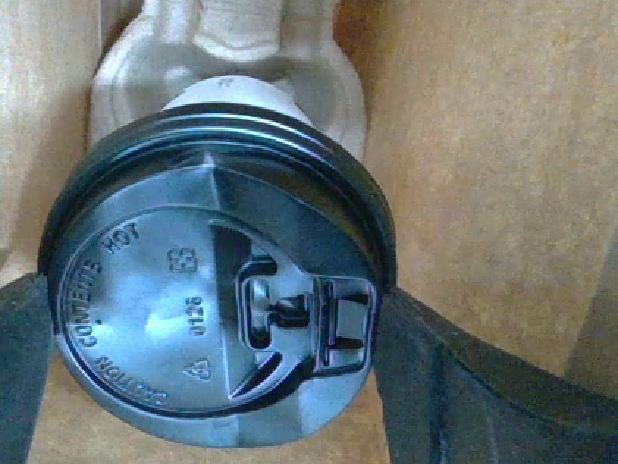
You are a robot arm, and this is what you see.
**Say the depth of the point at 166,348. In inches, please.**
Roughly 5.7 inches.

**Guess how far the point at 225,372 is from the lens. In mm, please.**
About 147 millimetres from the camera.

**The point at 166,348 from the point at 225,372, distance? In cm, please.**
Around 1.5 centimetres.

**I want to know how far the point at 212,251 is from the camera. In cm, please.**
I'd say 13.5 centimetres.

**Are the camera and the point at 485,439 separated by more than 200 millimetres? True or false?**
false

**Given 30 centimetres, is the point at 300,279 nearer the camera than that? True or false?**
true

